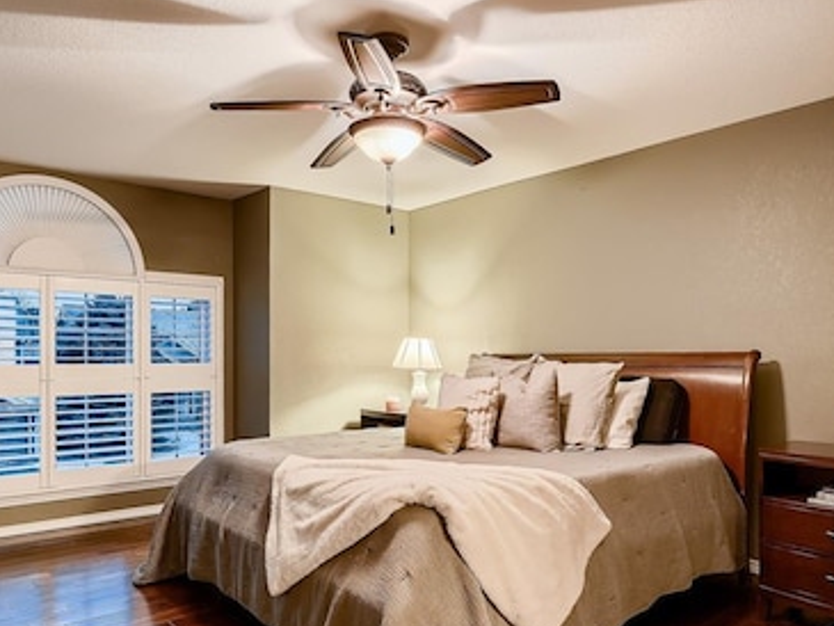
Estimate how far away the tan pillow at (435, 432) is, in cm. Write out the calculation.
Edge pixels: (404, 428), (466, 428)
True size: about 32.3 cm
Size in the image = 466 - 404 = 62 px
Focal length: about 670 px
Depth = focal length * true size / size in the image = 670 * 32.3 / 62 = 349.0 cm
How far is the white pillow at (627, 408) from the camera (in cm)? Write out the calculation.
Edge pixels: (634, 378), (620, 449)
True size: about 38.5 cm
Size in the image = sqrt((634 - 620)^2 + (449 - 378)^2) = 72 px
Depth = focal length * true size / size in the image = 670 * 38.5 / 72 = 358.3 cm
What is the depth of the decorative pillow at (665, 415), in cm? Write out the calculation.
Edge pixels: (661, 378), (661, 444)
True size: about 35.4 cm
Size in the image = 444 - 378 = 66 px
Depth = focal length * true size / size in the image = 670 * 35.4 / 66 = 359.4 cm
